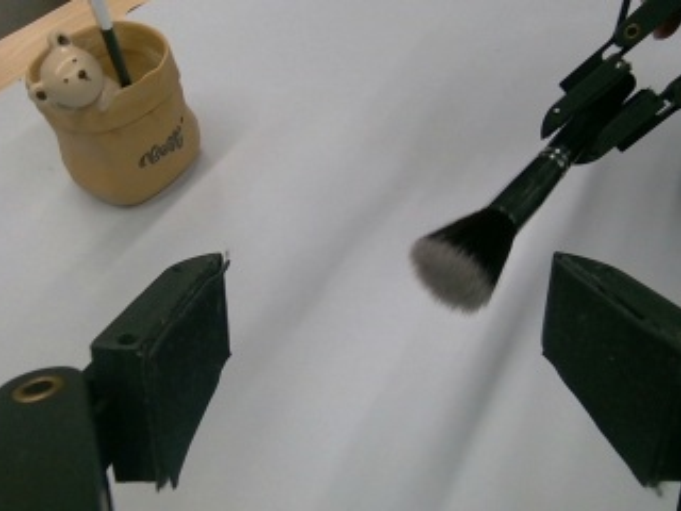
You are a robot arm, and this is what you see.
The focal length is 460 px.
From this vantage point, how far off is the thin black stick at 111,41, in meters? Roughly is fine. 0.21
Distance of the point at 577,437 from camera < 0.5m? yes
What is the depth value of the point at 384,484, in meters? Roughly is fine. 0.21
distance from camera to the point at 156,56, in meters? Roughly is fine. 0.28
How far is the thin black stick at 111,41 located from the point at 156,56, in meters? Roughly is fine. 0.07
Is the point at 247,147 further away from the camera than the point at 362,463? yes
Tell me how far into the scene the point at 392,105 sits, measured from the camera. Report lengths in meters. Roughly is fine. 0.35
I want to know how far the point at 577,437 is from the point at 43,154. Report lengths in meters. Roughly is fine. 0.37
